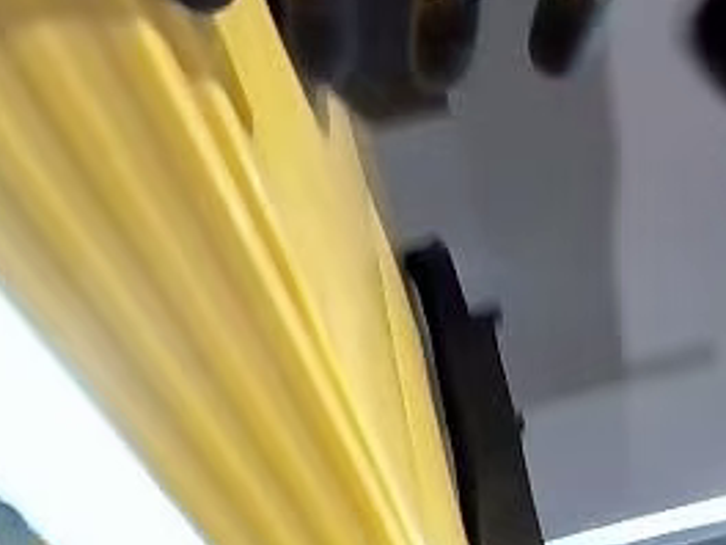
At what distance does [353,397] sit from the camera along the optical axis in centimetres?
15.2

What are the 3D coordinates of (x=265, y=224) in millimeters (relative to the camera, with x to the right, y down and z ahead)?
(-13, -6, 114)

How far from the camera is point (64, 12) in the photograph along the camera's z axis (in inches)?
3.84

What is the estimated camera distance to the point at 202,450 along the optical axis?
0.518 feet

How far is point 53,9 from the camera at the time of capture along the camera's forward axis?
98 mm

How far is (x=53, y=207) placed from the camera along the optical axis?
0.110 metres

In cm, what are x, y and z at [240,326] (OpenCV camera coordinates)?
(-1.8, 0.8, 12.5)

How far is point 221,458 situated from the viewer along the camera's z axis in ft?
0.498

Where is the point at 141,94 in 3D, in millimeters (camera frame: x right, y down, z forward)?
(-25, -20, 101)

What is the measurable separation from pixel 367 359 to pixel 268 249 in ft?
0.246

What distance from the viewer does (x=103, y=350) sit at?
0.122 meters

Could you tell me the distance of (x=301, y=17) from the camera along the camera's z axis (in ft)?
0.475

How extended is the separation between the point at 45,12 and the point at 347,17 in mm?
61

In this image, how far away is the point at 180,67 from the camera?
0.102 m
